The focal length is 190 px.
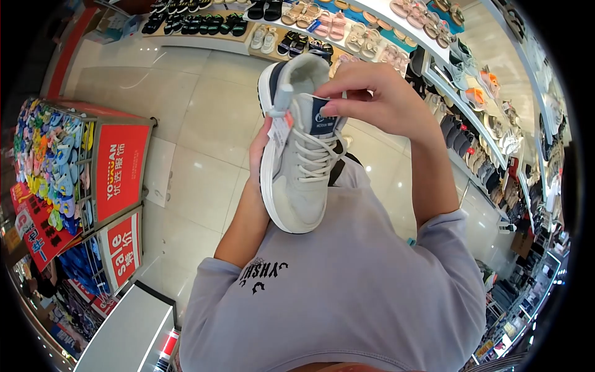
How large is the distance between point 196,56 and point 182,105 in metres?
0.462

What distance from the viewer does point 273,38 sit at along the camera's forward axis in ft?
3.191

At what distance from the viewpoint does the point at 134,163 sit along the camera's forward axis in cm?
111.1

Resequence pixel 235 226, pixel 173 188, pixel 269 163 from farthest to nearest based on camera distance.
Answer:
pixel 173 188, pixel 235 226, pixel 269 163

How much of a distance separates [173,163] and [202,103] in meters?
0.556

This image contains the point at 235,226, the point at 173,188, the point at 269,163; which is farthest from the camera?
the point at 173,188

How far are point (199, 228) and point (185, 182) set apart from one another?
528mm

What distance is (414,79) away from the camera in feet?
2.907

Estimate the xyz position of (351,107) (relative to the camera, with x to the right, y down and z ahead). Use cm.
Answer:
(6.4, -8.2, 16.7)

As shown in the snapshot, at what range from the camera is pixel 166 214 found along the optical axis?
1480 mm

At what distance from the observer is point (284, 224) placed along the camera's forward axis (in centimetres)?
26.0

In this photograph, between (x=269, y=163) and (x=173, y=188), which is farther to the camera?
(x=173, y=188)

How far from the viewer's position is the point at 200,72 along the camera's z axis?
122.4 centimetres

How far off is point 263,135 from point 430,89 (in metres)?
1.458

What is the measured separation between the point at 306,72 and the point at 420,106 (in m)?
0.185

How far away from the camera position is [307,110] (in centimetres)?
18.6

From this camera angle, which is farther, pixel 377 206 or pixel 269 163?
pixel 377 206

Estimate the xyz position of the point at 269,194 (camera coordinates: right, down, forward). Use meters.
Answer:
(-0.025, 0.006, 0.267)

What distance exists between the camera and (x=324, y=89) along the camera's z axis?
172 mm

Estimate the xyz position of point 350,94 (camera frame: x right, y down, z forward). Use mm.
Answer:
(77, -116, 200)

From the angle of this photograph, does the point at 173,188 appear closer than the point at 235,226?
No

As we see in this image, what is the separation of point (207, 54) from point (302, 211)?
5.230 feet

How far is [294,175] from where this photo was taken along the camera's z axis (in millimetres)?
232
